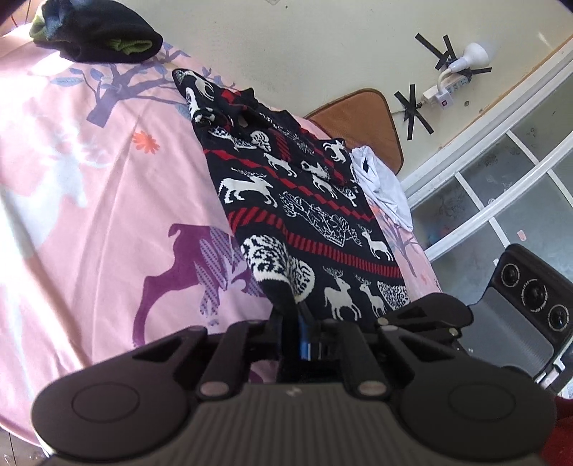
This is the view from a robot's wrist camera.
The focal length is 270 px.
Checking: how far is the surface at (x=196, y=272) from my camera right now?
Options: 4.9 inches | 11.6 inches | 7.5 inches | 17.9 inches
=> 7.5 inches
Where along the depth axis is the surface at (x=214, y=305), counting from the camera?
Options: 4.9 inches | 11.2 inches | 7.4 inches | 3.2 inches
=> 7.4 inches
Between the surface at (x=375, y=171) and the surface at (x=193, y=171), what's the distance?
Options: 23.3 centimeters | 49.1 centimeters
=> 49.1 centimeters
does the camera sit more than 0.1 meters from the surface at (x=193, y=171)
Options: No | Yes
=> Yes
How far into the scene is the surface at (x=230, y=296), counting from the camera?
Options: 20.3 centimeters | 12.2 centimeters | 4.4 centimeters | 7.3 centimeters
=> 20.3 centimeters
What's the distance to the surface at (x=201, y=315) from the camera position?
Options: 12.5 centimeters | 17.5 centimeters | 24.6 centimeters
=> 17.5 centimeters
